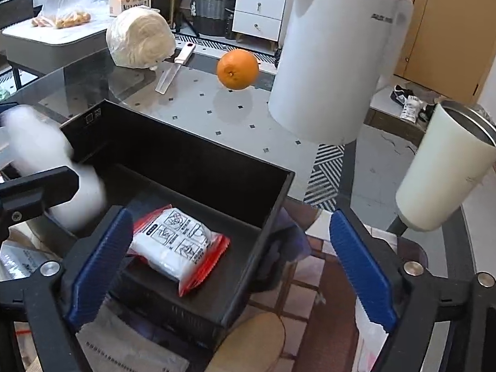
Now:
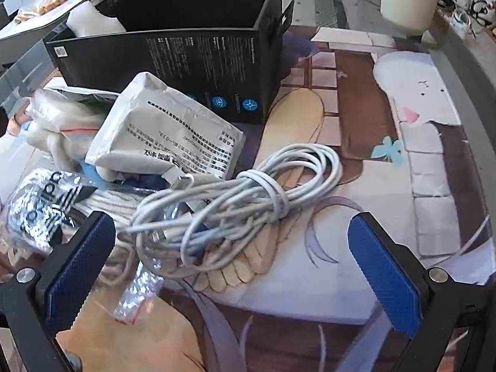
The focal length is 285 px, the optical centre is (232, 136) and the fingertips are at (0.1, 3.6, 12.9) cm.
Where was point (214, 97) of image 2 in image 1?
[167, 325]
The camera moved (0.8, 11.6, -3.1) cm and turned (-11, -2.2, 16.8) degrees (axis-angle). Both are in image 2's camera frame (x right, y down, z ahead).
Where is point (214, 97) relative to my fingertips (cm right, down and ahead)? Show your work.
In image 1: (167, 325)
Lens distortion: too large to triangulate
Depth by eye ≈ 19.0 cm
Right of the camera = (x - centre x) * depth / focal length = (214 - 232) * 19.0 / 285 = -1.2 cm
Down from the camera = (y - centre y) * depth / focal length = (97 - 136) * 19.0 / 285 = -2.6 cm
Offset = (right, down, depth) - fingertips = (-1.2, -2.6, 19.0) - (0.1, 3.6, 12.9) = (-1.3, -6.2, 6.1) cm
Between the fingers? no
